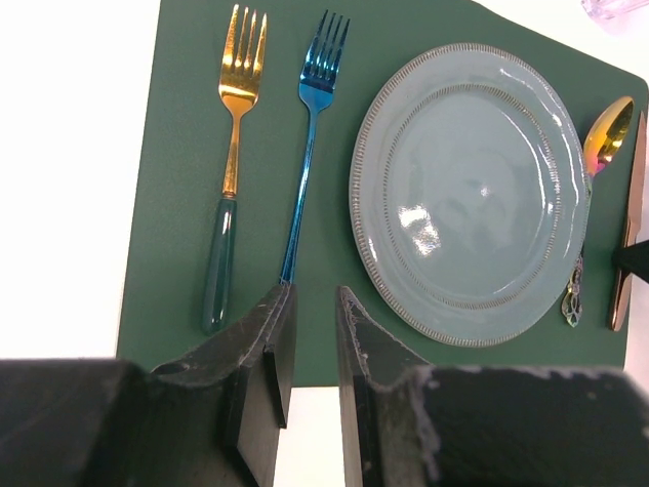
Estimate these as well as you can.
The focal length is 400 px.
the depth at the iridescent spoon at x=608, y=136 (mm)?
351 millimeters
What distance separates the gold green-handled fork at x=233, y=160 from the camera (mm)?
242 millimeters
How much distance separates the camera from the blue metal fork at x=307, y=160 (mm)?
259 millimeters
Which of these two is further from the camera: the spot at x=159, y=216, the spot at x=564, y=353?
The spot at x=564, y=353
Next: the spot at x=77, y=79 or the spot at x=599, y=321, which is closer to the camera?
The spot at x=77, y=79
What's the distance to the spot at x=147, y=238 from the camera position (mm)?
228 millimeters
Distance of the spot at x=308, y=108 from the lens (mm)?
260 millimeters
